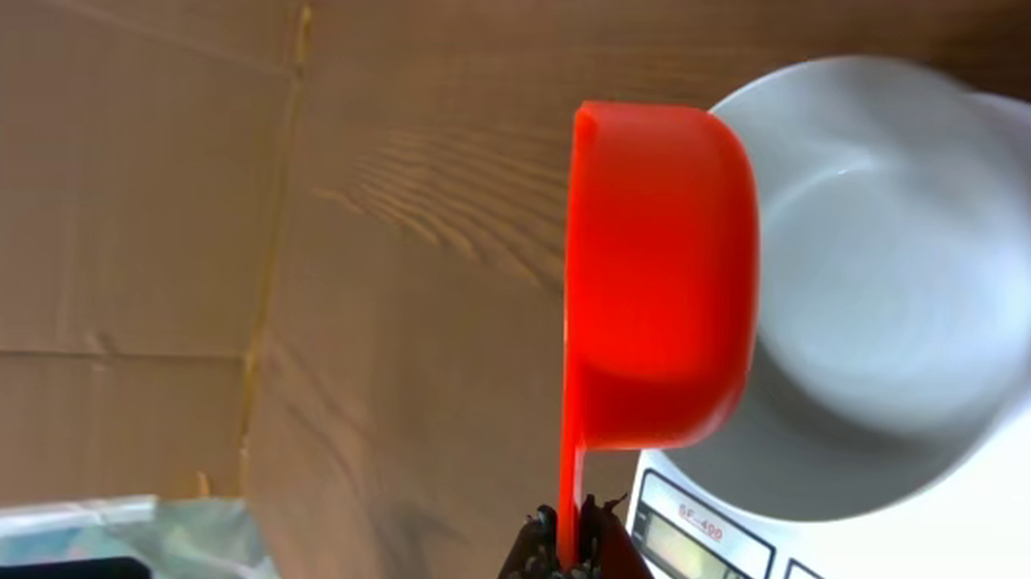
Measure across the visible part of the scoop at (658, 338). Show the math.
True size ≈ 2.8 cm
Opposite edges: (567, 335), (752, 342)
Size in the image = sqrt((752 - 567)^2 + (342 - 335)^2) = 185 px
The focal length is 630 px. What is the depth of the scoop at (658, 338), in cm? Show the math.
Depth = focal length * true size / size in the image = 630 * 2.8 / 185 = 9.5 cm
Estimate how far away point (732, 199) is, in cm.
9.2
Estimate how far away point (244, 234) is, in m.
0.81
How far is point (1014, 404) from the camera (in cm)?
15.8
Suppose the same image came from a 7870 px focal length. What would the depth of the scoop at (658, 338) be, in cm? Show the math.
Depth = focal length * true size / size in the image = 7870 * 2.8 / 185 = 119.1 cm
